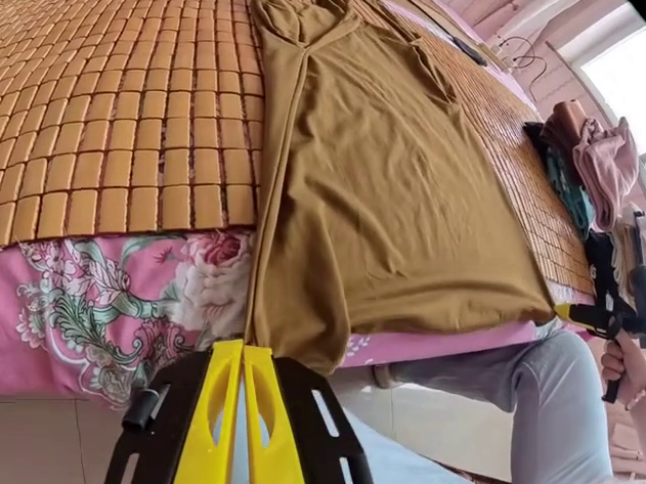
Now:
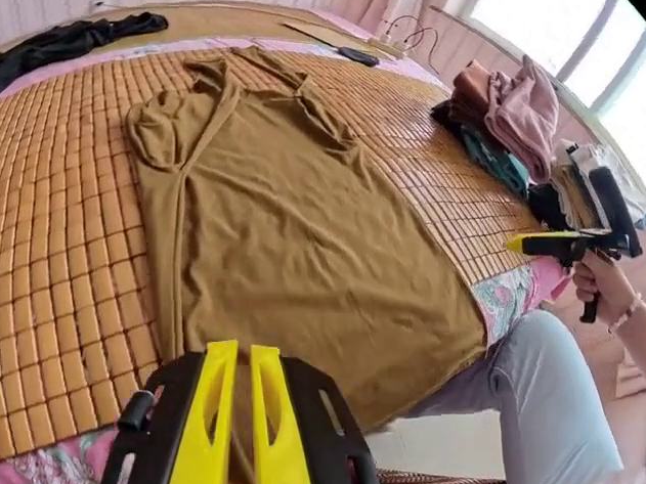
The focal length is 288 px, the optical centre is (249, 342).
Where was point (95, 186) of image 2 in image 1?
[212, 35]
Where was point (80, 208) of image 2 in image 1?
[192, 45]
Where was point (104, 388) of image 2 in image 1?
[179, 192]
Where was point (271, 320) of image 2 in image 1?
[373, 192]
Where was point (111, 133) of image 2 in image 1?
[234, 6]
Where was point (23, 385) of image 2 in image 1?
[76, 168]
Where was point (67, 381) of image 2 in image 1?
[133, 176]
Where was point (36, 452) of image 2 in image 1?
[62, 242]
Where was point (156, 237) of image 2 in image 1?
[275, 84]
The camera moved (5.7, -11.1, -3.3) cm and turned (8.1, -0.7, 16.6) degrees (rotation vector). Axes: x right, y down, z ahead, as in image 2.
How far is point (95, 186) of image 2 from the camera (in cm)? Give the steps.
Same point in image 1: (212, 35)
Lens distortion: too large to triangulate
Depth by eye ~ 31.2 cm
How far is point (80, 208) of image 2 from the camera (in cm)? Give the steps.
Same point in image 1: (192, 45)
Lens distortion: too large to triangulate
Depth by eye ~ 30.0 cm
